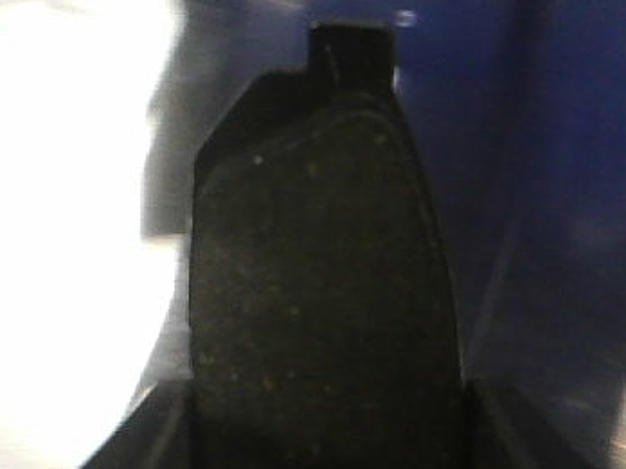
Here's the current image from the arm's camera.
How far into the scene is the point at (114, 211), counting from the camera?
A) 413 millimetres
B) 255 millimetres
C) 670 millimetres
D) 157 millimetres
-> A) 413 millimetres
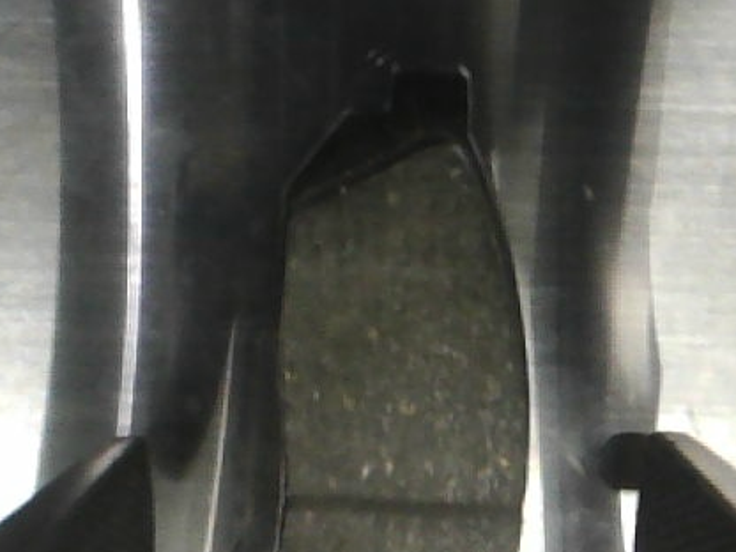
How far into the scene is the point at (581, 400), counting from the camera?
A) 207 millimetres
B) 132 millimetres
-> B) 132 millimetres
